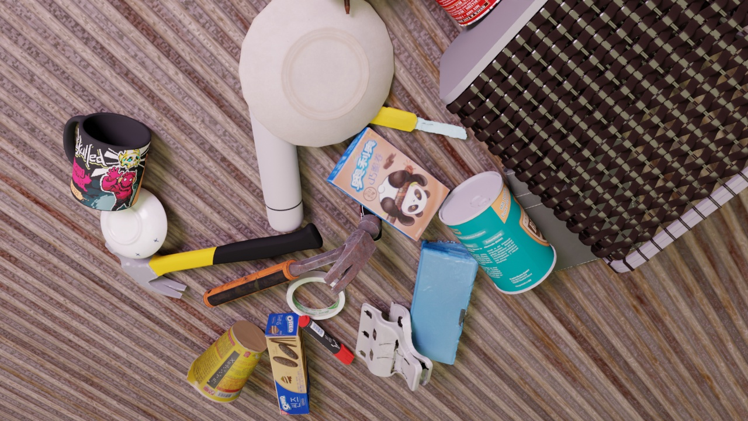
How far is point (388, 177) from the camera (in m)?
0.71
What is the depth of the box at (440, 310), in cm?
87.5
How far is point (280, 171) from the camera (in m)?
0.68
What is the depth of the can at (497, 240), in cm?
74.7
